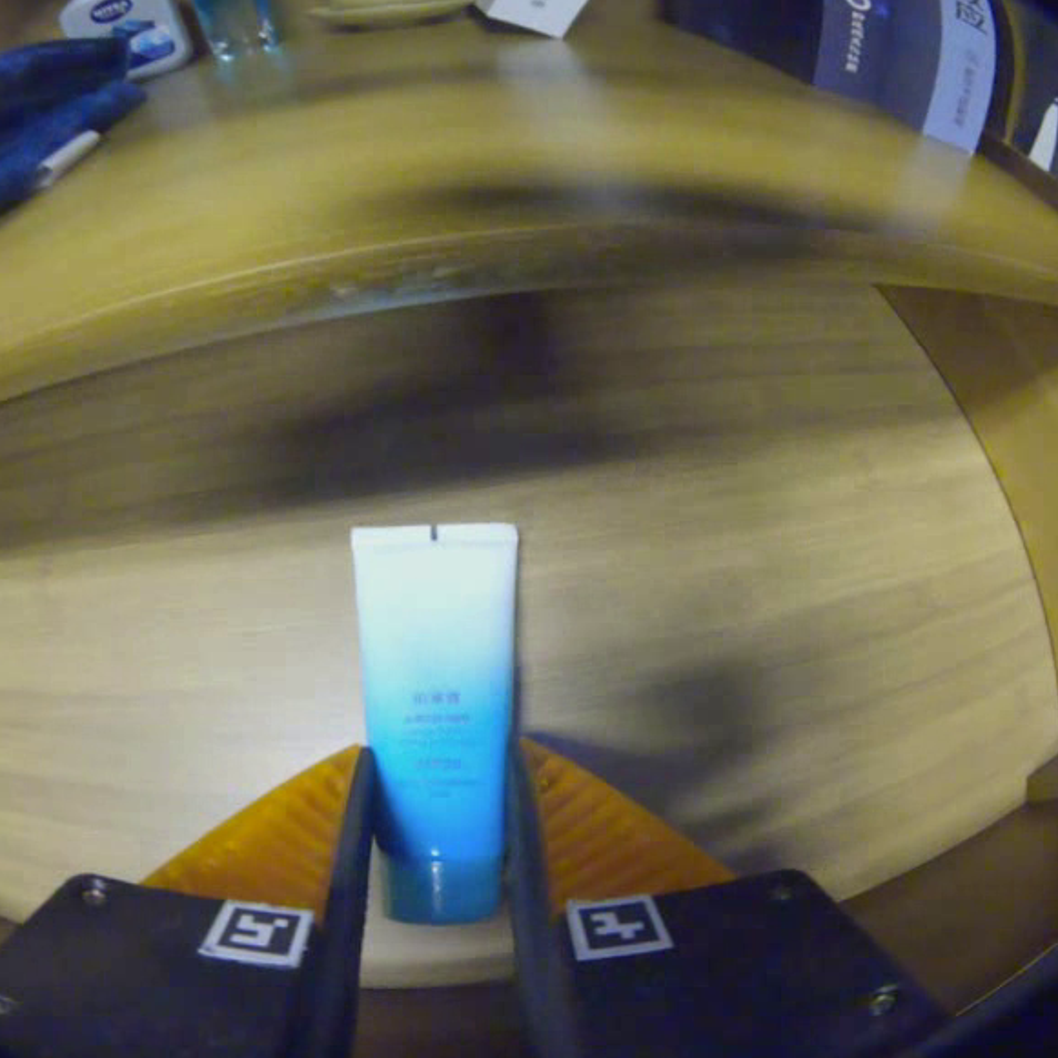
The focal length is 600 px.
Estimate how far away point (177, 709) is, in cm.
17.2
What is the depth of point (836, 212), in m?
0.091
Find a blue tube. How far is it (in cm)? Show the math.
Position in the image: (434, 707)
Opposite edges: (366, 724), (519, 724)
Apparent size = 519 - 366 = 153 px
Physical size ≈ 3.7 cm
Distance from the camera = focal length * physical size / apparent size = 600 * 3.7 / 153 = 14.5 cm
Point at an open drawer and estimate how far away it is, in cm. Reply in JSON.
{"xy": [104, 652], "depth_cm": 17.9}
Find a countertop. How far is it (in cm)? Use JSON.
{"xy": [359, 215], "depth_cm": 9.3}
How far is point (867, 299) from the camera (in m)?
0.229
